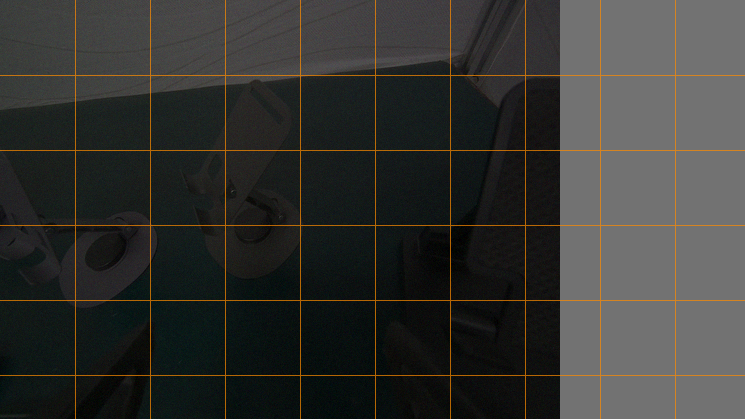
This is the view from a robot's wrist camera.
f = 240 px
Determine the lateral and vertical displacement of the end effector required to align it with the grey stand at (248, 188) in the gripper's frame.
0.010 metres left and 0.033 metres up
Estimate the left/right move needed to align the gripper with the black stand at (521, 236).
0.092 metres right
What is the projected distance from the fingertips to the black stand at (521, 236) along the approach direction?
0.009 metres
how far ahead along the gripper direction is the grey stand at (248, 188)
0.062 metres
